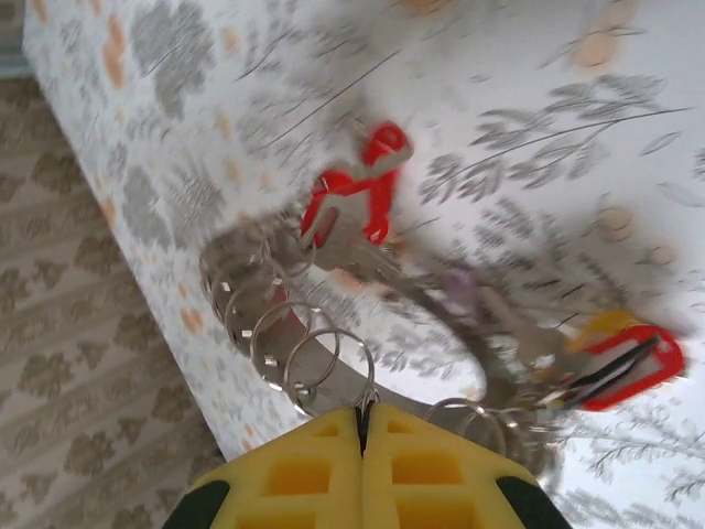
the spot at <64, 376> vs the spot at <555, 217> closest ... the spot at <555, 217>
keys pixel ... <358, 198>
